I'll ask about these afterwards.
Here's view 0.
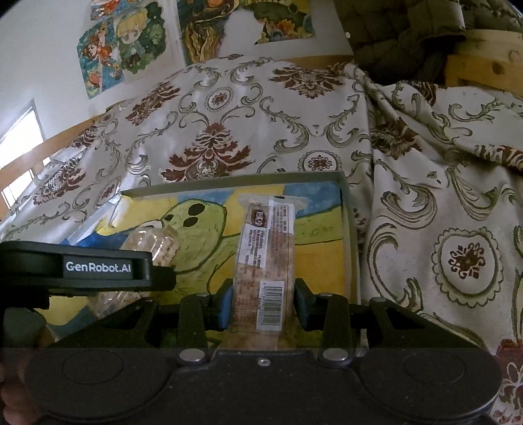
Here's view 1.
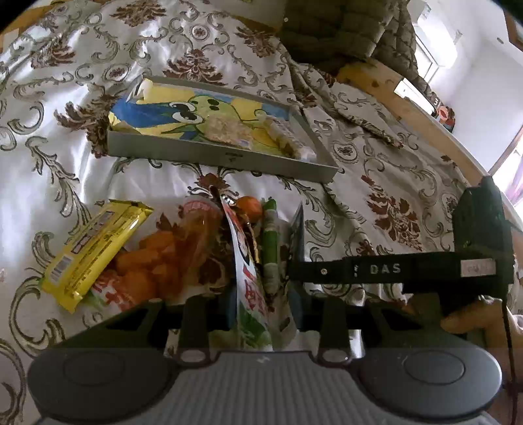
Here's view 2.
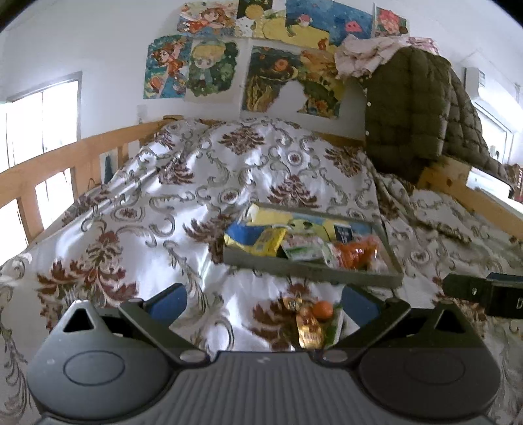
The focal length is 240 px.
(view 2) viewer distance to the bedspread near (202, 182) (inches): 26.9
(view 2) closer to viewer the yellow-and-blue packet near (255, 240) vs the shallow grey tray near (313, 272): shallow grey tray
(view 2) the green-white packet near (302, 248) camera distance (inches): 18.4
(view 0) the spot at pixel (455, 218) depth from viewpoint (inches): 6.8
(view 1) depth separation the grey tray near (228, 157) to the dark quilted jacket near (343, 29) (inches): 12.0
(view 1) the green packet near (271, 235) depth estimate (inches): 10.8
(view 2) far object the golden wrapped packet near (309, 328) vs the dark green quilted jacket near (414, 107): dark green quilted jacket
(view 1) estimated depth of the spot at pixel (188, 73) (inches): 19.1
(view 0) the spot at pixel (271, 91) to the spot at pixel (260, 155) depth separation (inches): 2.6
